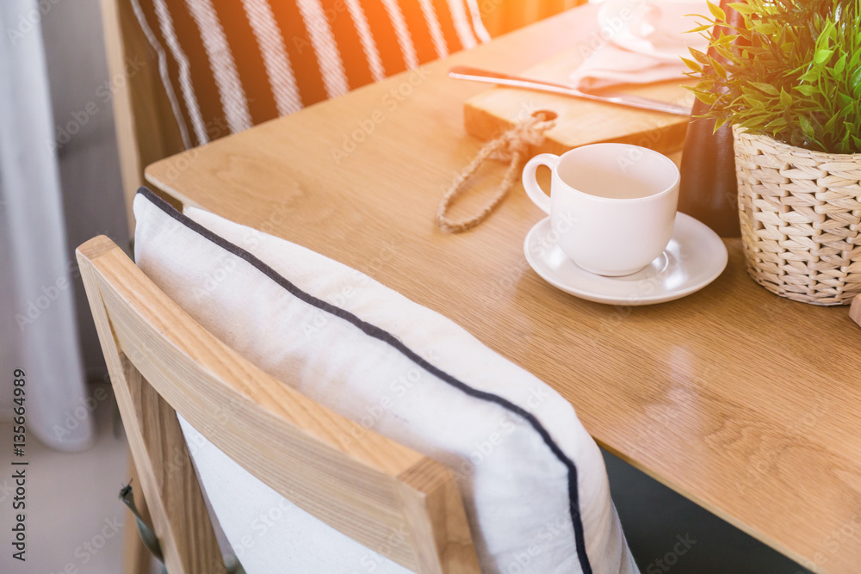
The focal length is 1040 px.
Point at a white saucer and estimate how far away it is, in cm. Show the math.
Location: (639, 287)
Opposite edges: (532, 268), (725, 264)
Span in the image = √((725 − 532)² + (268 − 264)²) = 193 px
Physical span ≈ 14.1 cm
Depth = focal length × physical span / span in the image = 1040 × 14.1 / 193 = 76.0 cm
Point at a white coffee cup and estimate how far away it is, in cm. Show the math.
Location: (608, 204)
Opposite edges: (523, 168), (672, 231)
Span in the image = √((672 − 523)² + (231 − 168)²) = 162 px
Physical span ≈ 11.4 cm
Depth = focal length × physical span / span in the image = 1040 × 11.4 / 162 = 73.2 cm
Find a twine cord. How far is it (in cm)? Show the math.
Location: (498, 152)
Opposite edges: (442, 229), (541, 117)
Span in the image = √((541 − 442)² + (229 − 117)²) = 149 px
Physical span ≈ 13.0 cm
Depth = focal length × physical span / span in the image = 1040 × 13.0 / 149 = 90.7 cm
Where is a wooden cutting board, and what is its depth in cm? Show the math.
Location: (581, 112)
Opposite edges: (466, 105), (686, 119)
Span in the image = √((686 − 466)² + (119 − 105)²) = 220 px
Physical span ≈ 20.1 cm
Depth = focal length × physical span / span in the image = 1040 × 20.1 / 220 = 95.0 cm
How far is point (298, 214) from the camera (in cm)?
85.0
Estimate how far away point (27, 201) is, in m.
1.206
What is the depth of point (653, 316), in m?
0.729
